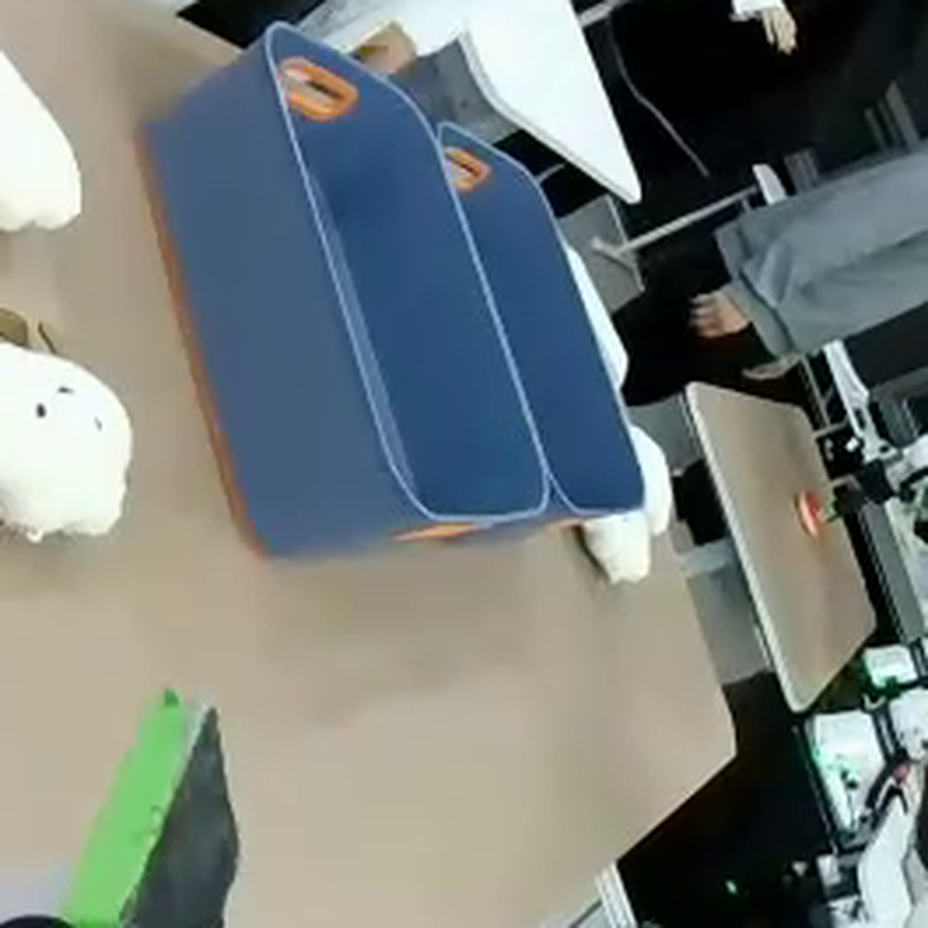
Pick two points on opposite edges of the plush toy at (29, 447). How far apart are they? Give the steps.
Actual span: about 7.1 cm
Edges: (29, 351), (29, 537)
Apparent span = 537 - 351 = 186 px
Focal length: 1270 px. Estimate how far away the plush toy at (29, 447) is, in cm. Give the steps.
Depth = focal length * actual span / apparent span = 1270 * 7.1 / 186 = 48.5 cm
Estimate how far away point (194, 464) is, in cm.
59.7
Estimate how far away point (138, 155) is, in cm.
65.6
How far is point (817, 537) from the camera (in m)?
2.824
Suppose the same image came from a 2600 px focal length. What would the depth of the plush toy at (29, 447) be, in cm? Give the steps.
Depth = focal length * actual span / apparent span = 2600 * 7.1 / 186 = 99.2 cm
